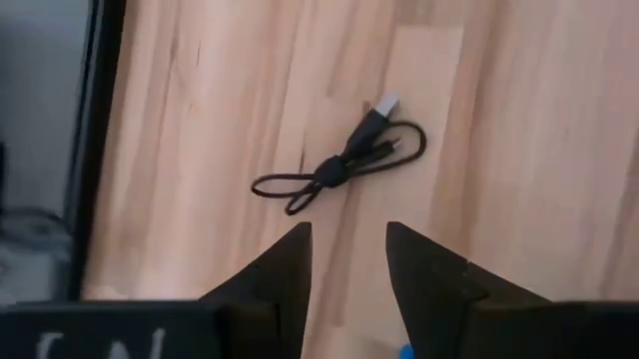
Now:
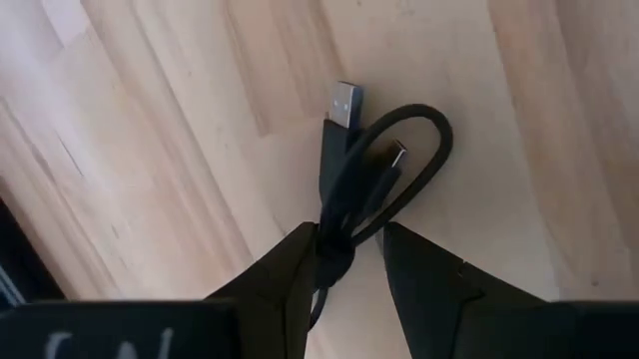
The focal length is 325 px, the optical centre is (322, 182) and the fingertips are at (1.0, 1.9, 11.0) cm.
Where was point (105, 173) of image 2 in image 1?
[215, 72]
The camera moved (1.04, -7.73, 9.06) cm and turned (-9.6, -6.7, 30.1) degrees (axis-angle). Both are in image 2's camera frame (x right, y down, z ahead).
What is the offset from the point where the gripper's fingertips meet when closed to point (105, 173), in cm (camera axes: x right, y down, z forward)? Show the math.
Same point in image 1: (215, 72)
Lens distortion: small
Corrected for the turn = (215, 72) rotated by (9.6, 6.7, -30.1) degrees = (195, 78)
Disparity in y = 78 - 173 = -95 px
Pixels from centre = 78 - 182 = -104 px
Depth = (focal length * move down - pixels from centre * move ahead) / disparity = (325 * (-7.73) - (-104) * 9.06) / (-95) = (-2512.25 - (-942.24)) / (-95) = -1570.01 / (-95) = 16.5 cm
Right of the camera: about -11.2 cm
Down from the camera: about -0.5 cm
Offset = (right, down, depth) - fingertips = (-11.2, -0.5, 16.5) - (1.0, 1.9, 11.0) = (-12.2, -2.4, 5.5) cm
Would the fingertips close on that exact spot? no
